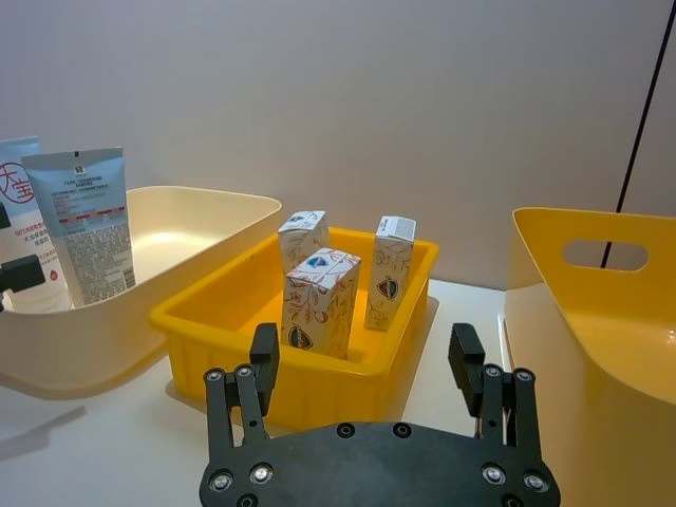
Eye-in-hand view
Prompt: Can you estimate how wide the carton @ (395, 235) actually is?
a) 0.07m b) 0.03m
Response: b

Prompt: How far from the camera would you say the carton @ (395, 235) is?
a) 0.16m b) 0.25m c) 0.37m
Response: c

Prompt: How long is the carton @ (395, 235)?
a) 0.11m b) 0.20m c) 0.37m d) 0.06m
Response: a

